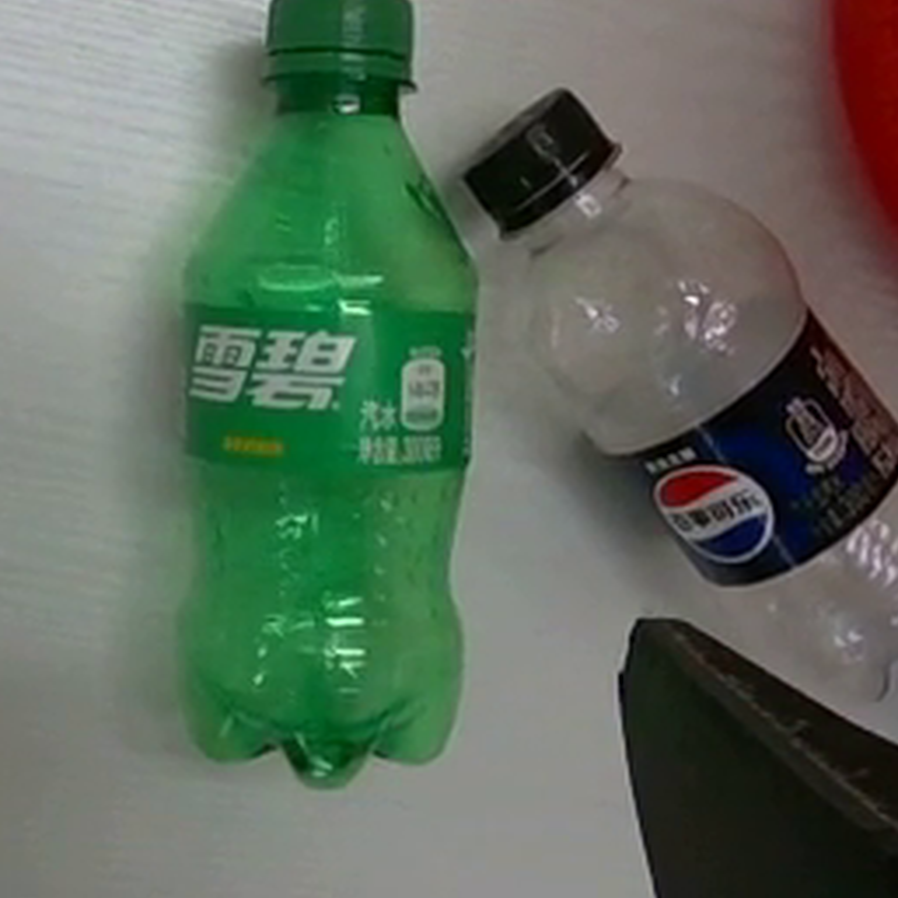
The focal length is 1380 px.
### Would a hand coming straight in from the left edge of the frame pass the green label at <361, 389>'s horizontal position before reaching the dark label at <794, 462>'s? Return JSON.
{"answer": "yes"}

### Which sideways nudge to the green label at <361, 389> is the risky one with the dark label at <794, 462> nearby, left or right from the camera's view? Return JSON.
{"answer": "right"}

